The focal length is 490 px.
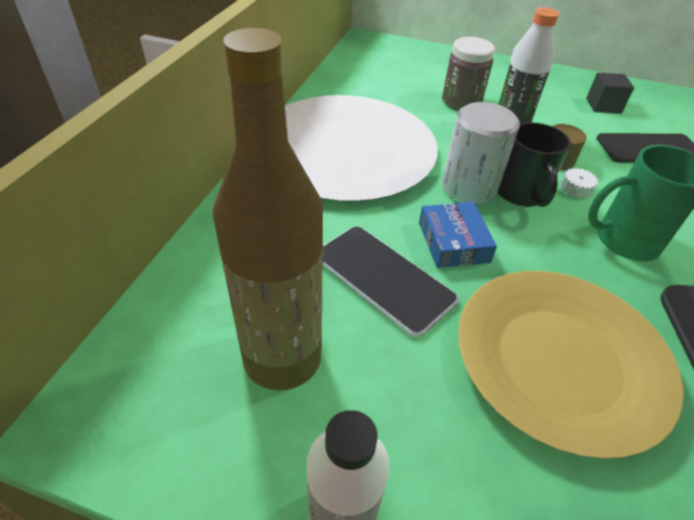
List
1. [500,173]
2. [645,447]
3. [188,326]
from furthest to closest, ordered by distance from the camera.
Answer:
[500,173] → [188,326] → [645,447]

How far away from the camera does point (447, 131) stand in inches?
30.19

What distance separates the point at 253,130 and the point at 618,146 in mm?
659

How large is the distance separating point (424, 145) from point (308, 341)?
15.92 inches

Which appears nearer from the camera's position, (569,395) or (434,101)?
(569,395)

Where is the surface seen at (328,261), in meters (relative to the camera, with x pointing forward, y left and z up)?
(0.554, 0.021, -0.002)

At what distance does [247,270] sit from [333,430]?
0.398 feet

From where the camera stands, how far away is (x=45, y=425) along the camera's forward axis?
1.377 ft

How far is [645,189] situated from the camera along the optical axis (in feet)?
1.747

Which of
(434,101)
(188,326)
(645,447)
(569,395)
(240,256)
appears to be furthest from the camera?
(434,101)

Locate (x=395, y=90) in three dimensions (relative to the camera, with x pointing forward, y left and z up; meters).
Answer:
(0.851, -0.083, 0.292)

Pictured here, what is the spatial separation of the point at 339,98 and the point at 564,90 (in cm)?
40.8

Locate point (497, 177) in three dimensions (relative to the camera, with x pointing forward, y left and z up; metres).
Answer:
(0.616, -0.187, 0.103)

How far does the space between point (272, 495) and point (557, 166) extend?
49.0cm

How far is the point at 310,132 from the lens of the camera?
2.430ft

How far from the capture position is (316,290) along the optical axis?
380 millimetres

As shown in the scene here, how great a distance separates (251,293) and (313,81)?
60.6 centimetres

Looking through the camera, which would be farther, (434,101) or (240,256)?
(434,101)

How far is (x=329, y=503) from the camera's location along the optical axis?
11.59 inches

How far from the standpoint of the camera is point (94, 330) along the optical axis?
1.597 ft

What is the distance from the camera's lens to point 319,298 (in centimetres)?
39.5

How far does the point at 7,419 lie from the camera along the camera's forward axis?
0.412m

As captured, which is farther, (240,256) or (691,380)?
(691,380)
